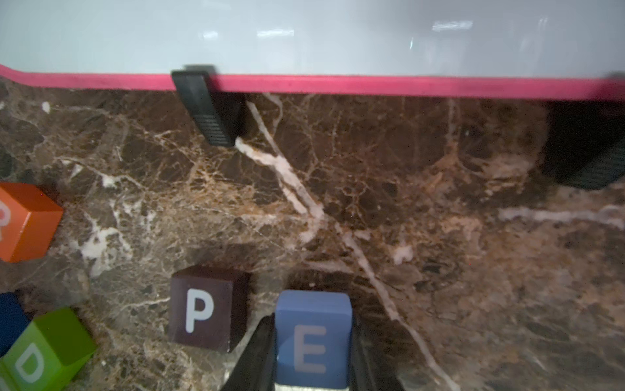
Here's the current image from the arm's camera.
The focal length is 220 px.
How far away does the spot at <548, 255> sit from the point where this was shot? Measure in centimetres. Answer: ~9 centimetres
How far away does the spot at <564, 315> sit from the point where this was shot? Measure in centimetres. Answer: ~9 centimetres
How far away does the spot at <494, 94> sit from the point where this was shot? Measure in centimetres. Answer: ~7 centimetres
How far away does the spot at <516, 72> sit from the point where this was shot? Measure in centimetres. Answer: ~7 centimetres
